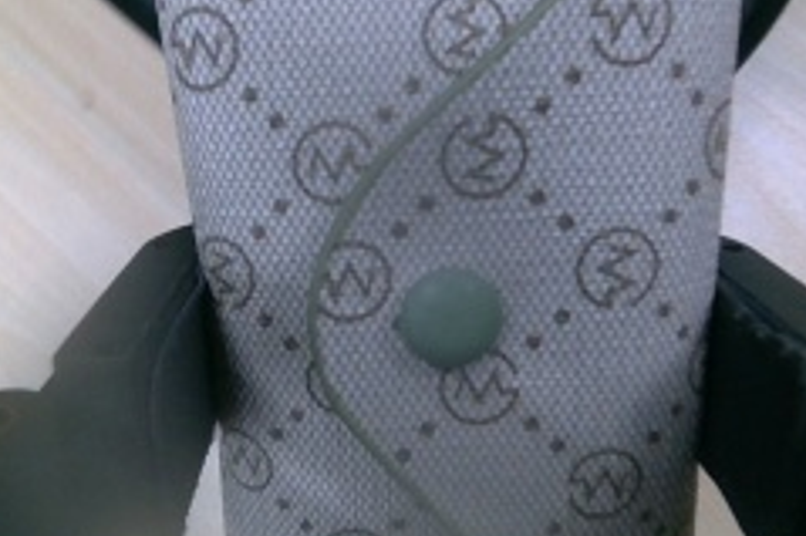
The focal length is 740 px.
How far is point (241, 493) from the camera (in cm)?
8.6
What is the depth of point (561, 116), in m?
0.069
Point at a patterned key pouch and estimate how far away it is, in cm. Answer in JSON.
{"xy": [450, 48], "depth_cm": 6.9}
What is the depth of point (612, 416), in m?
0.078
